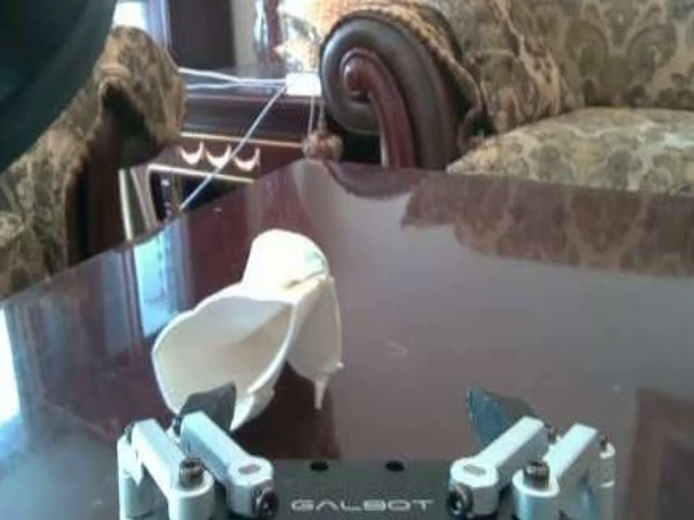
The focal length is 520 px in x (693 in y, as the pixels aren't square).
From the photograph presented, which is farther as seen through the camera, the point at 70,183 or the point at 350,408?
the point at 70,183

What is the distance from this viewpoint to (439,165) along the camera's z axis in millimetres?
1134

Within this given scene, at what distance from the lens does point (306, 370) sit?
0.909 ft

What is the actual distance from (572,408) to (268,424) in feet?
0.510

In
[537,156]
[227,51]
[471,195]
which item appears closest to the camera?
[471,195]

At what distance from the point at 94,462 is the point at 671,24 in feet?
5.002

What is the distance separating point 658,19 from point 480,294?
1.273m

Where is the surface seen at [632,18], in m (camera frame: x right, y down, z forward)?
(0.743, -0.473, 1.356)

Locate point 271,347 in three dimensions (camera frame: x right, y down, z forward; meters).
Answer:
(-0.039, 0.033, 0.261)

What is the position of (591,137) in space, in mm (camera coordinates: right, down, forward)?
(476, -181, 1022)

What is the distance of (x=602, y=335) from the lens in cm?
32.9

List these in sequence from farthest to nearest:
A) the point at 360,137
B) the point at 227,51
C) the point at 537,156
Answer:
the point at 227,51, the point at 360,137, the point at 537,156

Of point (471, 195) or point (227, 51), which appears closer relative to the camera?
point (471, 195)

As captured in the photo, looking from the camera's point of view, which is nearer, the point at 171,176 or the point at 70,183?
the point at 70,183

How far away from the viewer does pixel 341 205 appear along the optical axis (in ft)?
1.872

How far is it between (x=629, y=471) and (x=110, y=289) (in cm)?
35.9

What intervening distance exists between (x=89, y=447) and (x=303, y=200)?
372 millimetres

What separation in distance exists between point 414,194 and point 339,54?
2.109 feet

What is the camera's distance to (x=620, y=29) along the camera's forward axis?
1.369 meters

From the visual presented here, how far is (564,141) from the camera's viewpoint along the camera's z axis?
3.378 feet

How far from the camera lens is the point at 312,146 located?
4.104 ft

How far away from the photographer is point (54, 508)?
0.216m

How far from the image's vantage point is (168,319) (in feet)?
1.180
